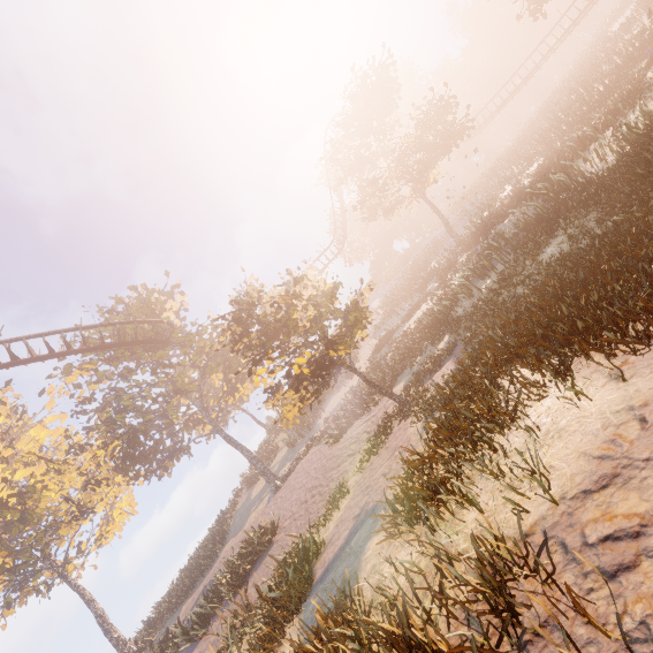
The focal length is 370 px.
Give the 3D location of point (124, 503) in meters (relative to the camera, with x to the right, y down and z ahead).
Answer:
(-17.84, 15.77, 32.62)

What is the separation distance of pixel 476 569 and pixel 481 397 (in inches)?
113

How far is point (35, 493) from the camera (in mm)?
25034

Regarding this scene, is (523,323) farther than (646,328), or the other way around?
(523,323)

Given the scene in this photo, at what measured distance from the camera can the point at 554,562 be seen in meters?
2.55

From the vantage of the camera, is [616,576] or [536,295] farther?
[536,295]

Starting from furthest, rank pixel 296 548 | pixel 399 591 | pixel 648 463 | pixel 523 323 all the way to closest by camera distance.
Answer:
1. pixel 296 548
2. pixel 523 323
3. pixel 399 591
4. pixel 648 463

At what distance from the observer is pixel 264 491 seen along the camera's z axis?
30.7 metres

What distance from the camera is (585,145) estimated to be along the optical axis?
57.6 ft

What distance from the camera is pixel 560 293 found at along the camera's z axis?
642cm

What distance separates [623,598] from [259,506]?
96.0ft

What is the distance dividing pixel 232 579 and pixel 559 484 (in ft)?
51.6

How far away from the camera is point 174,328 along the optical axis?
27.4 meters

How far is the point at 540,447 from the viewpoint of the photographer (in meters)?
3.71

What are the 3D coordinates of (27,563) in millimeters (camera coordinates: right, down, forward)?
(-19611, 15586, 24116)

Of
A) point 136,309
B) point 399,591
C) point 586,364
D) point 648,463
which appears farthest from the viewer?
point 136,309

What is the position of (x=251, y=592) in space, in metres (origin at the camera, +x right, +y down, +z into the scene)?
(-2.72, 9.76, 13.35)

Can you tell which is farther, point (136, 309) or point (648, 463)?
point (136, 309)

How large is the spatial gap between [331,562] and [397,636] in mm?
5651

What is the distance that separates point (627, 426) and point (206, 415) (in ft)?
95.6

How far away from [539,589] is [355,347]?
9.15 metres

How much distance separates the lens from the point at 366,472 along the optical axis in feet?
40.9

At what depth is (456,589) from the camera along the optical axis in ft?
10.1
